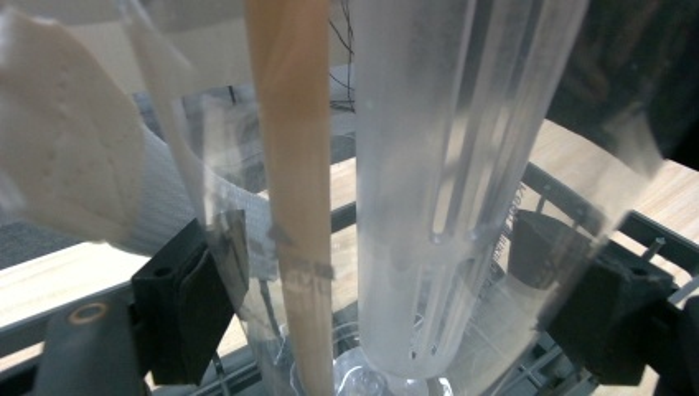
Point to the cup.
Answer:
(445,205)

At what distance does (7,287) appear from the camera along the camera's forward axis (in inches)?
9.46

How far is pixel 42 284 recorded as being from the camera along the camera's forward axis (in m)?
0.242

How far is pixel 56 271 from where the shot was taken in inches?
9.90

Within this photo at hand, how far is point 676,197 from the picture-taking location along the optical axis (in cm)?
30.8

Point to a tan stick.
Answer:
(292, 165)

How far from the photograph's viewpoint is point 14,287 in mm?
240

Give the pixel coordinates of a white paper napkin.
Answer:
(66,165)

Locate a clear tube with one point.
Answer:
(429, 124)
